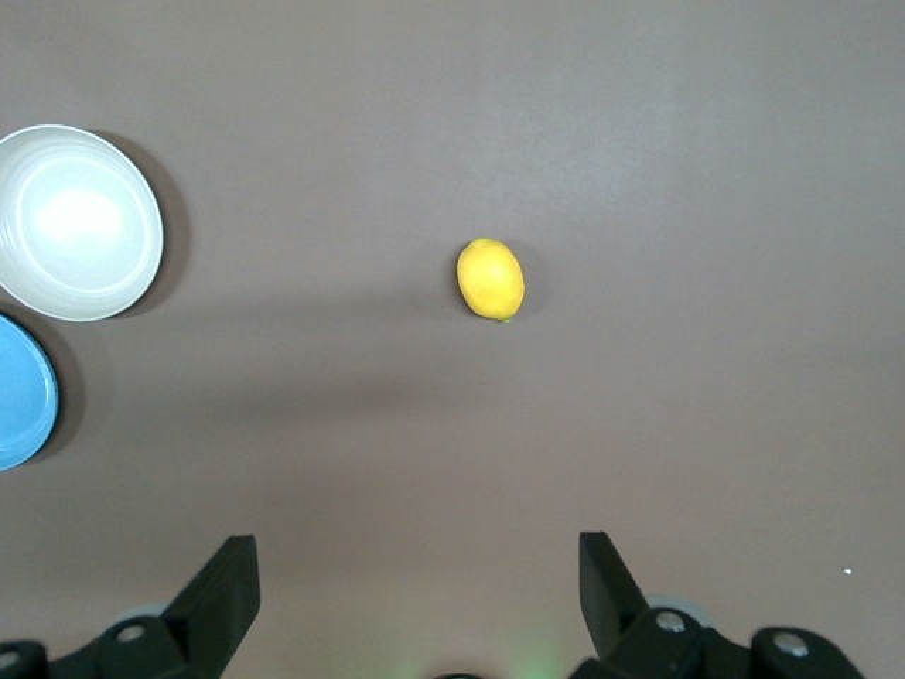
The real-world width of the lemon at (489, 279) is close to 65 mm.
